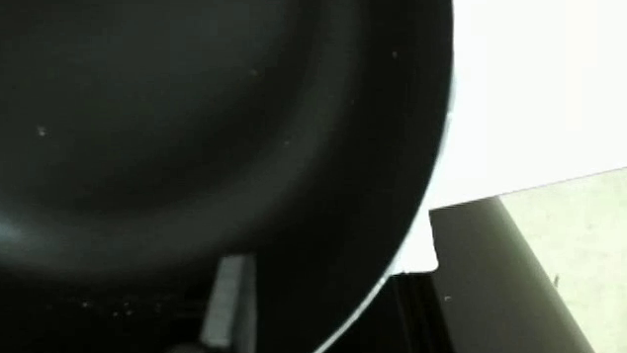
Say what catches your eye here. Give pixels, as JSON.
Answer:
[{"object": "pot", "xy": [74, 44]}]

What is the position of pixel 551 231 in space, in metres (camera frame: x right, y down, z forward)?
(0.437, 0.102, 1.330)

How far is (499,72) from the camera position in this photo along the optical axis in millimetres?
286

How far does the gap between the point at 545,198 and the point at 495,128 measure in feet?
3.515

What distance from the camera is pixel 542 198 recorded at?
4.284ft

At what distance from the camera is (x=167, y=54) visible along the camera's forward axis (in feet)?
0.859

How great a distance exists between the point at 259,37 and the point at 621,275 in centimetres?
128.4

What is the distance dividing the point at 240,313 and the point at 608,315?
141.5 centimetres

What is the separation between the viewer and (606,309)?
4.565 feet

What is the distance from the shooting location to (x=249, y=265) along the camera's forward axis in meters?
0.150

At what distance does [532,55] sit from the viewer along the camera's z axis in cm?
28.3

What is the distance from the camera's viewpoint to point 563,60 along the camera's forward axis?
0.284 m

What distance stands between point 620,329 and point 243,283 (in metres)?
1.437

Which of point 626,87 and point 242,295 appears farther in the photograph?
point 626,87

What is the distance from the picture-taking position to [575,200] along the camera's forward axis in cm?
130.9

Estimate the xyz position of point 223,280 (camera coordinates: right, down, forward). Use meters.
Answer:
(-0.018, 0.021, 0.143)
